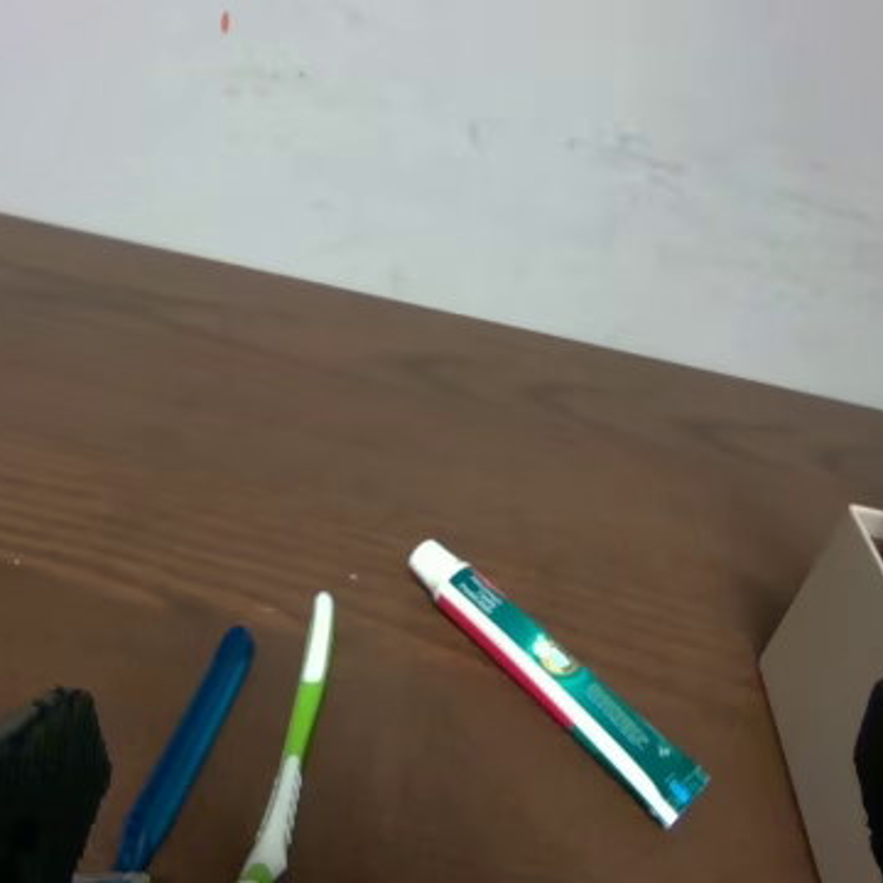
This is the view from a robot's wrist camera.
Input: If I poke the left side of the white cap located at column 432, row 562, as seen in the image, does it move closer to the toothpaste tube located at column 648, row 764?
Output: Yes
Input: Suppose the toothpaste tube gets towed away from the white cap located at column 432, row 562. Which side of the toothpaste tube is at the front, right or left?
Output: Right
